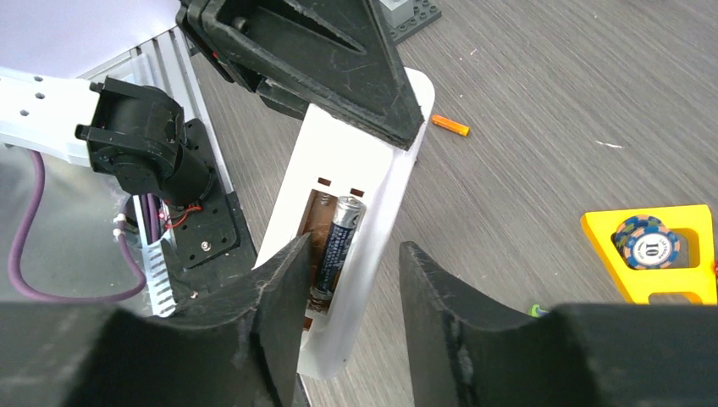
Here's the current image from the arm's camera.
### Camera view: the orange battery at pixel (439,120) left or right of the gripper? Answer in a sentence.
Aligning the TCP with the orange battery at pixel (439,120) requires a shift to the right.

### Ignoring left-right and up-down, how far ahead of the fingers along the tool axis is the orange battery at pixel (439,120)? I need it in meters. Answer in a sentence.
The forward offset of the orange battery at pixel (439,120) from the gripper's fingertips along the tool axis is 0.248 meters.

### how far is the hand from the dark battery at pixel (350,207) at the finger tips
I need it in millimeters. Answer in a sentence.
The separation between the fingertips and the dark battery at pixel (350,207) measures 18 millimeters.

